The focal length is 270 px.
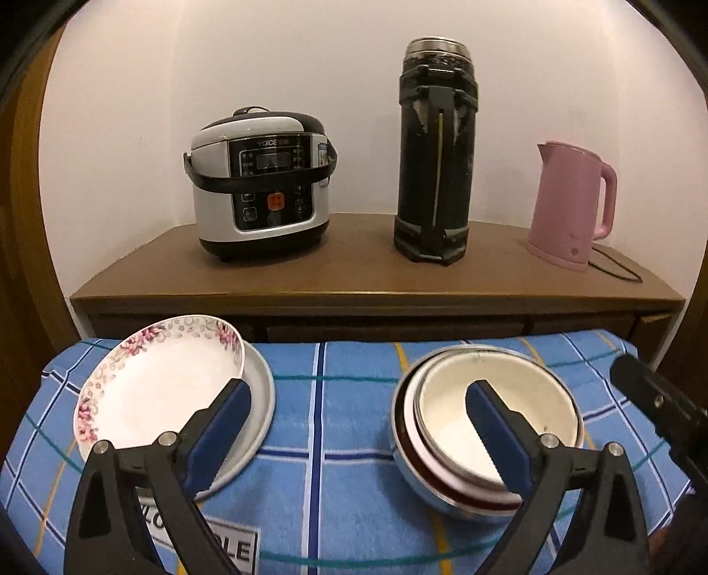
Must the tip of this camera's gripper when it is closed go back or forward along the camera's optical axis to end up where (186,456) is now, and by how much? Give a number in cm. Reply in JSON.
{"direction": "back", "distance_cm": 7.2}

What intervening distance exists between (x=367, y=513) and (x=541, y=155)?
1.889ft

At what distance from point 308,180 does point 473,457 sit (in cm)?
33.7

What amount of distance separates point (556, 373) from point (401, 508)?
22.0cm

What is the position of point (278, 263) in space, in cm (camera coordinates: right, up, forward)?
(-10.2, 5.4, 34.6)

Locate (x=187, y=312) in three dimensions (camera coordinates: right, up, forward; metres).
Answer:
(-0.201, -0.009, 0.279)

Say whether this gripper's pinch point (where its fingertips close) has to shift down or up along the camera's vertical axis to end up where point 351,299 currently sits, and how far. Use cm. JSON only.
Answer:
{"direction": "up", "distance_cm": 4.0}

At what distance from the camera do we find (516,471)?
0.063 meters

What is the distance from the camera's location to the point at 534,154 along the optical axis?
53.7 cm

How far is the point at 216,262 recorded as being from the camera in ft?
1.166

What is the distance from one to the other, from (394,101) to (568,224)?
454mm

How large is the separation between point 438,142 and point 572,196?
0.294 meters

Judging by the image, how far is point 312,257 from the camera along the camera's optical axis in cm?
36.7

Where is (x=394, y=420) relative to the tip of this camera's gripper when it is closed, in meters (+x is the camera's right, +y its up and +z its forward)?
(0.021, -0.027, 0.004)

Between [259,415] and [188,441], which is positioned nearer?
[188,441]

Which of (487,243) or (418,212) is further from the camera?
(487,243)

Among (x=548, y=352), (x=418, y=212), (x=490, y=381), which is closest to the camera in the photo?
(x=490, y=381)

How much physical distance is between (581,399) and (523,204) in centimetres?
60.7

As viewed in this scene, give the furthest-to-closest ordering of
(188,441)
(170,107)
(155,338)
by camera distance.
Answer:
(170,107)
(155,338)
(188,441)

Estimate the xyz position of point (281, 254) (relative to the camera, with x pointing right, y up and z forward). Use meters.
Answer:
(-0.108, 0.072, 0.377)

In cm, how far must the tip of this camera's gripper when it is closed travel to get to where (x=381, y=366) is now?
12.3

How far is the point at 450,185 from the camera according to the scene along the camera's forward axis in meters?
0.306

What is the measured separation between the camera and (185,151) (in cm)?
50.8

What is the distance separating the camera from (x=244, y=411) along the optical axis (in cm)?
10.2

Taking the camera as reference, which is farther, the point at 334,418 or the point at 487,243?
the point at 487,243

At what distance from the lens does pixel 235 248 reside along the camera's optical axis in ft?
1.059

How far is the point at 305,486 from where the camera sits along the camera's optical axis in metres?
0.146
